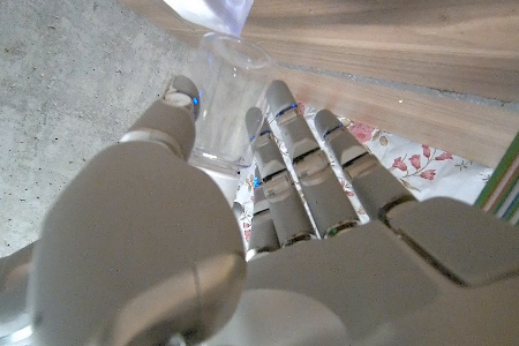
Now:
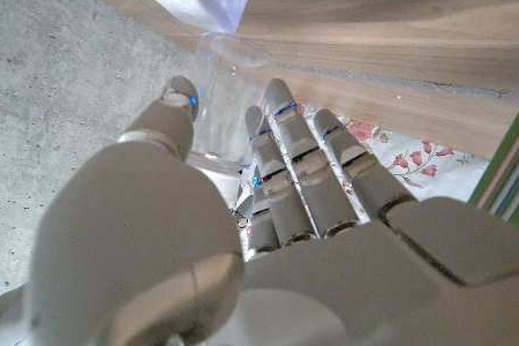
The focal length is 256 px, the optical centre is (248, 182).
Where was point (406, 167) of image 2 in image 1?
[405, 170]
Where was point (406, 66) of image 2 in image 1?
[410, 71]
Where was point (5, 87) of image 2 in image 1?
[2, 77]
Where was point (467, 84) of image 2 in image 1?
[470, 92]
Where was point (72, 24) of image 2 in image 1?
[71, 15]
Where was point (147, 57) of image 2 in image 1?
[147, 51]
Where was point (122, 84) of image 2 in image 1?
[122, 78]
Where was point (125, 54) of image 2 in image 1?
[125, 47]
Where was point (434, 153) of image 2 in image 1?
[433, 158]
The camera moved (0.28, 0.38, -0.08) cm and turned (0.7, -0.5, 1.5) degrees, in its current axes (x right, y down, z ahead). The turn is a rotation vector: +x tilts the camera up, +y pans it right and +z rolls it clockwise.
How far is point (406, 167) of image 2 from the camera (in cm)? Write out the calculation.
Match in image 1: (405, 170)
Lens distortion: small
Without the rotation = (405, 170) rotated by (-0.7, 0.5, -1.5) degrees = (408, 169)
Parallax in x = 408 − 406 = 2 px, too small to triangulate
Depth by eye ≈ 49.3 cm
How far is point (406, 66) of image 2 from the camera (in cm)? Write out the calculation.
Match in image 1: (410, 71)
Lens distortion: small, but non-square pixels can throw off triangulation
Depth by eye ≈ 23.0 cm
